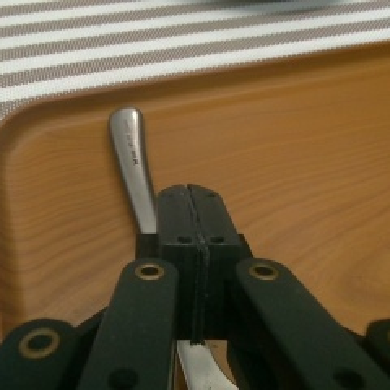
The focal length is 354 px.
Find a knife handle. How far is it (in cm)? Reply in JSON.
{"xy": [130, 150], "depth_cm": 16.1}
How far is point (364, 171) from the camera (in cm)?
17.3
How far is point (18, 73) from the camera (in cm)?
19.9
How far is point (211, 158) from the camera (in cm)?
17.2
